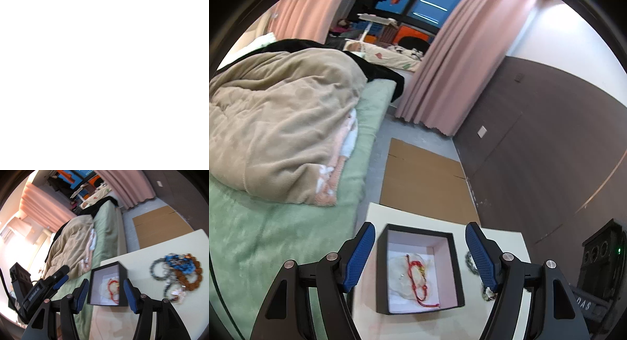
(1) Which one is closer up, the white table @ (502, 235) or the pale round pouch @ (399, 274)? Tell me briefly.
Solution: The pale round pouch is in front.
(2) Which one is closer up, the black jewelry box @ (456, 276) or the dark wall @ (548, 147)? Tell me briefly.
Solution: The black jewelry box is in front.
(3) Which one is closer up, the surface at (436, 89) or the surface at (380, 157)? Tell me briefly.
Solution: The surface at (380, 157) is in front.
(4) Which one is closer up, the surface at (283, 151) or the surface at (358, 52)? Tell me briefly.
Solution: The surface at (283, 151) is in front.
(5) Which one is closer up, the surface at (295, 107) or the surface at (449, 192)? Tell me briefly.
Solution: The surface at (295, 107) is in front.
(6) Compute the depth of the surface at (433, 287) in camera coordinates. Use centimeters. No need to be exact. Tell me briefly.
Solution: It's about 21 cm away.
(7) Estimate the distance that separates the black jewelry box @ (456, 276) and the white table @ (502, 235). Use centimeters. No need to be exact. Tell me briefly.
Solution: Looks like 24 cm.
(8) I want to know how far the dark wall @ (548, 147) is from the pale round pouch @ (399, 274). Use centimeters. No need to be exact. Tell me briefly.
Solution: About 93 cm apart.
